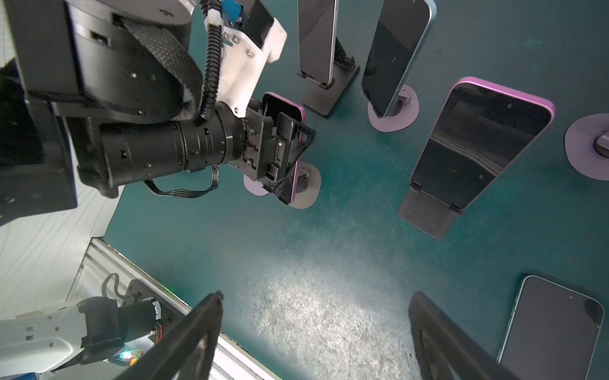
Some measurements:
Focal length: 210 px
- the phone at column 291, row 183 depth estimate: 312 mm
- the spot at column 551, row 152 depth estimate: 285 mm
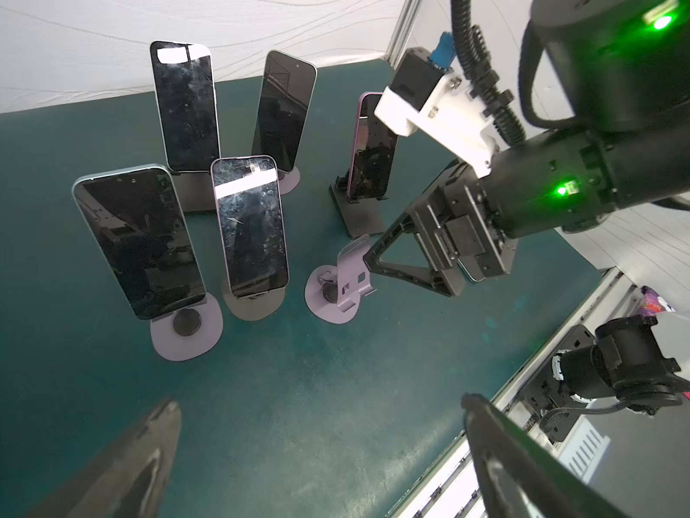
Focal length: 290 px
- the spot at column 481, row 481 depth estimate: 92 mm
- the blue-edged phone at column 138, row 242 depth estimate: 246 mm
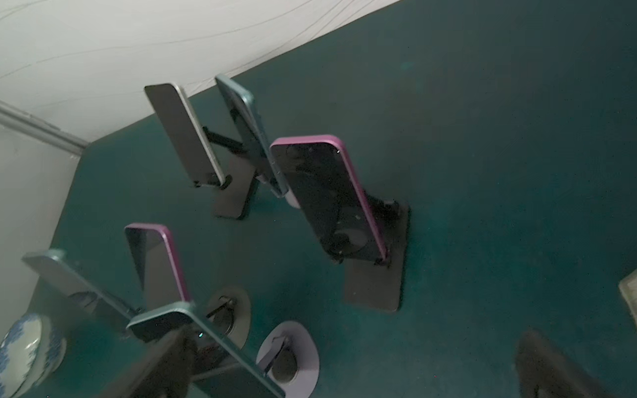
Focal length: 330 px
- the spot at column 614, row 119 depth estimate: 300 mm
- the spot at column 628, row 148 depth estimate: 288 mm
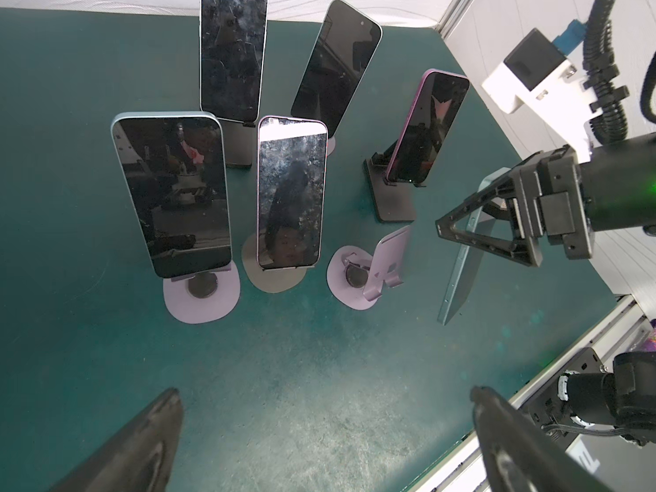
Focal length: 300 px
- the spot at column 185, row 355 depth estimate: 322 mm
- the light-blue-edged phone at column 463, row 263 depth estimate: 272 mm
